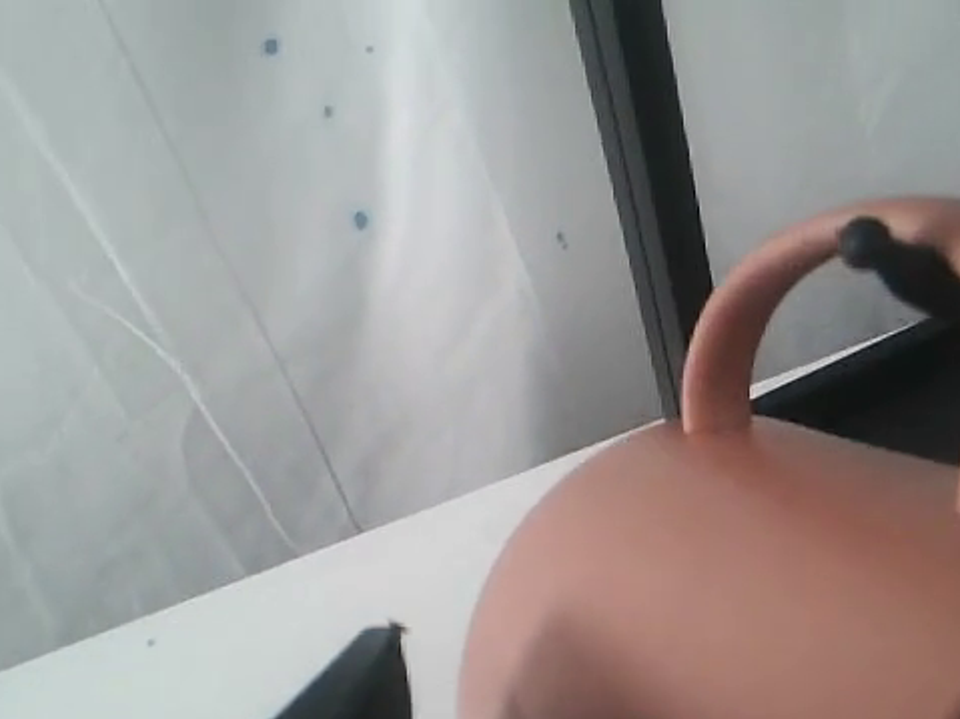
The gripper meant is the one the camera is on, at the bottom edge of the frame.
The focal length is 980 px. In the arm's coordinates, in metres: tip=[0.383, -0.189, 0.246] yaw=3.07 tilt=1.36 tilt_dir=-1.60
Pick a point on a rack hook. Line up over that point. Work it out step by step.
Rack hook: at (864, 243)
Where the gripper would land: (592, 697)
Error right in the image ≈ 0.036 m
Error up in the image ≈ 0.014 m
Image right, in the arm's axes = (cos(yaw), sin(yaw)) = (cos(3.07), sin(3.07)) = (-0.997, 0.072)
Image up, in the arm's axes = (-sin(yaw), cos(yaw)) = (-0.072, -0.997)
Move = error right · image right + error up · image up = 0.036 · (-0.997, 0.072) + 0.014 · (-0.072, -0.997) = (-0.037, -0.011) m
Goal = tip + move = (0.383, -0.189) + (-0.037, -0.011) = (0.346, -0.200) m
Length of the move = √((-0.037)² + (-0.011)²) = 0.039 m
Lined up to begin with (within 0.02 m)? 0.039 ≥ 0.02, so no
